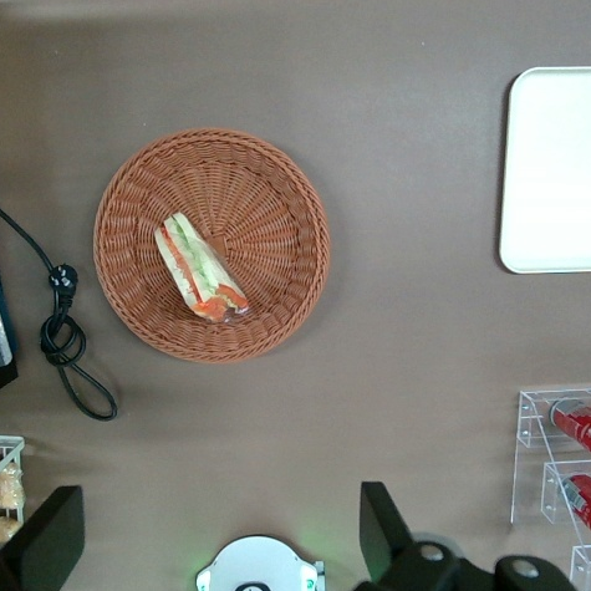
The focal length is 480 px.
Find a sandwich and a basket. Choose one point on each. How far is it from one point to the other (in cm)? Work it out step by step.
Sandwich: at (199, 266), depth: about 56.2 cm
Basket: at (275, 210), depth: about 63.5 cm
Difference in the image plane: about 11.7 cm
Depth difference = 63.5 - 56.2 = 7.3 cm
Total distance = sqrt(difference in the image plane^2 + depth difference^2) = sqrt(11.7^2 + 7.3^2) = 13.8 cm
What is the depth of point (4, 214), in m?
0.63
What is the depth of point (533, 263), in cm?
66.6
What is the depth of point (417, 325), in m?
0.68
